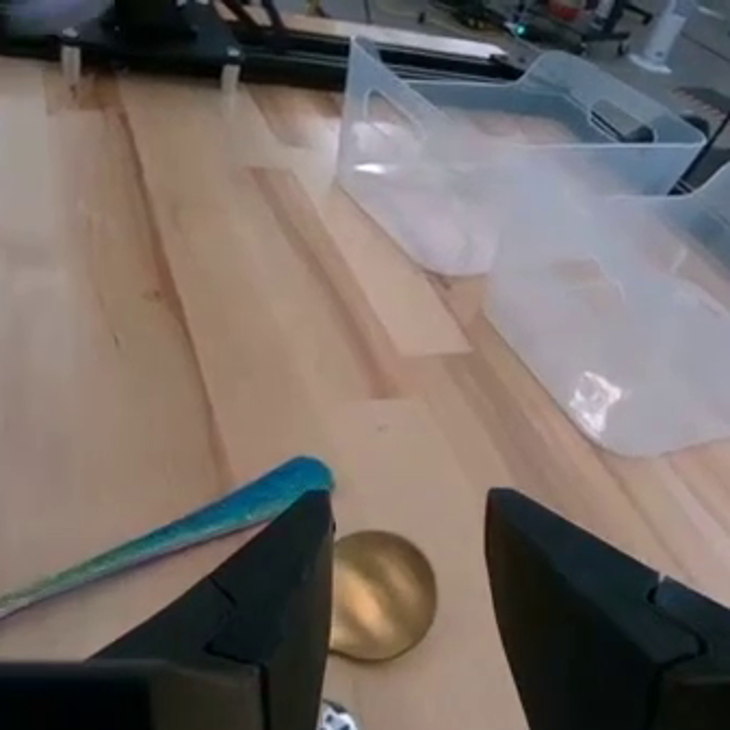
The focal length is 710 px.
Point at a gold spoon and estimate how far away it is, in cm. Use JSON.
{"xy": [384, 575], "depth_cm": 21.9}
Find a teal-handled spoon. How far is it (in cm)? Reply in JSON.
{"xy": [250, 507], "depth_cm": 24.3}
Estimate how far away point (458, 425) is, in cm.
30.6
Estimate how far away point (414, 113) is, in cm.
36.8
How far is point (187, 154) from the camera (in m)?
0.421
